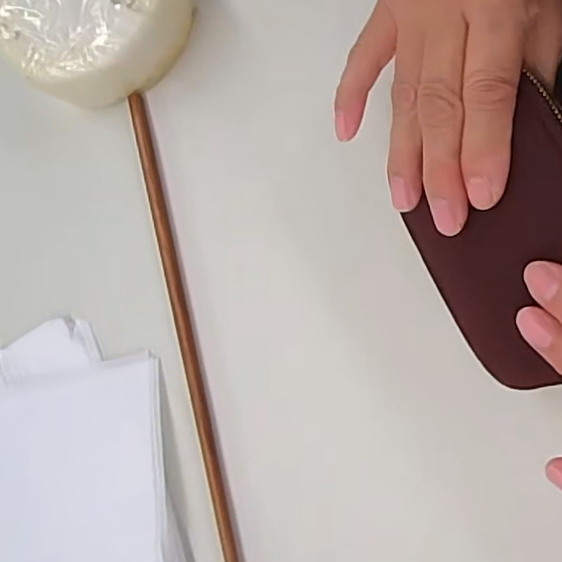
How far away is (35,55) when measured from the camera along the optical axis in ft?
0.951

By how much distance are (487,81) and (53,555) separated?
732mm

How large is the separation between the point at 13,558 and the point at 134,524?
0.115 metres

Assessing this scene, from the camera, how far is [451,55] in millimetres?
180

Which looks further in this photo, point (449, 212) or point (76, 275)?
point (76, 275)

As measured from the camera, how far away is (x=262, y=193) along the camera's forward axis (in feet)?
1.003

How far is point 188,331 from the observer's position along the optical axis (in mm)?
295

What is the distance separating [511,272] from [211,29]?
212 mm

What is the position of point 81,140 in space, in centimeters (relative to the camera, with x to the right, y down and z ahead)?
(-10.3, -8.0, 32.3)

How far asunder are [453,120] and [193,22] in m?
0.183

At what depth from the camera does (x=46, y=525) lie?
0.777 metres

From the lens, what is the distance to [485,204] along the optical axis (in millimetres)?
194

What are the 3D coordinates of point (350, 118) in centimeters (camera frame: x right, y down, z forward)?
(2.8, -6.7, 21.9)

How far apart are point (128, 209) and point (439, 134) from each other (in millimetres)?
179

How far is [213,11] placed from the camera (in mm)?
305

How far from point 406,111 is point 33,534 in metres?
0.715

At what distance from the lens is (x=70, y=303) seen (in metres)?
0.323

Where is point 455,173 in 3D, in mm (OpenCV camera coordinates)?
(63, -40, 194)

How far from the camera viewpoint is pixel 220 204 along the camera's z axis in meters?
0.304
